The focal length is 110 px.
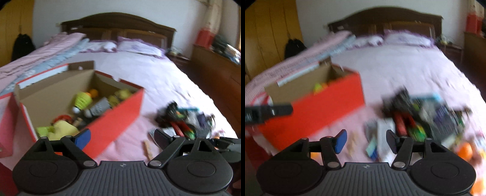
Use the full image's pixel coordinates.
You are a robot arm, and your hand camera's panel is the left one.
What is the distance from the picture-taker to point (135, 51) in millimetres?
1489

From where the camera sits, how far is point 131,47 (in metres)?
1.550

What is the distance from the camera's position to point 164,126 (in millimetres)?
375

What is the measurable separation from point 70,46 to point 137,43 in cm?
101.0

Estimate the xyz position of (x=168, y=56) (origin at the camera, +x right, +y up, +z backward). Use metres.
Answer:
(0.742, 0.784, -1.644)

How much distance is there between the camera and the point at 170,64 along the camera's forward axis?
4.020 feet

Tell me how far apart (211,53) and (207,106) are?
1.399 metres

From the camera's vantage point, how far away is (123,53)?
136.5 cm

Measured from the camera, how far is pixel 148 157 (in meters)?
0.291

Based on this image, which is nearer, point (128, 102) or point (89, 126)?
point (89, 126)

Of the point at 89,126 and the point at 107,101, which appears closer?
the point at 89,126

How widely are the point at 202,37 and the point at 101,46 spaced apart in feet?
6.018

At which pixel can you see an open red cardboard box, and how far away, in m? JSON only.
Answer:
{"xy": [117, 111], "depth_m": 0.271}

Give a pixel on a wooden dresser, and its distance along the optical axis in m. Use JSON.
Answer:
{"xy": [216, 66], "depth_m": 1.158}

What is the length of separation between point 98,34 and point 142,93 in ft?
5.865

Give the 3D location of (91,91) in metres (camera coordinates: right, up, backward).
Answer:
(-0.138, 0.054, -0.472)

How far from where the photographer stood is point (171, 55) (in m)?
1.617

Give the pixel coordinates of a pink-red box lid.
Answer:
(6, 123)

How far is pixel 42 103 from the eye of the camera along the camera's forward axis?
0.312 metres

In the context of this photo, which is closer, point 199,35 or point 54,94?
point 54,94

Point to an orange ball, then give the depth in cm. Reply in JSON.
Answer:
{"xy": [93, 92], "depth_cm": 47.2}
